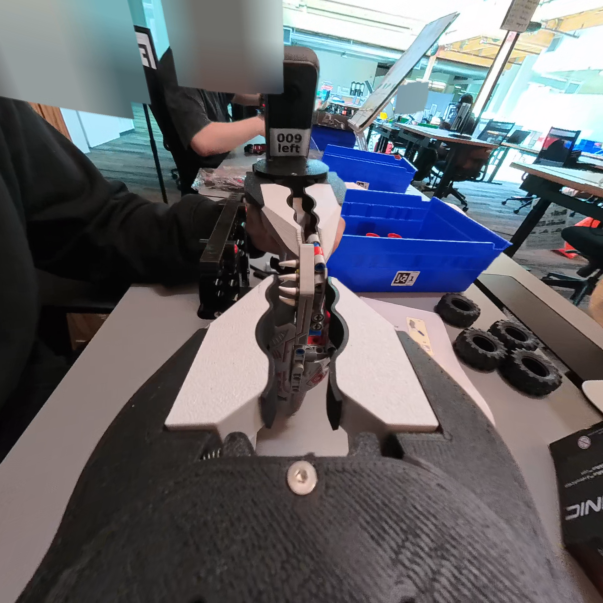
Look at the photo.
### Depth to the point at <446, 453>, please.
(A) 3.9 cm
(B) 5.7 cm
B

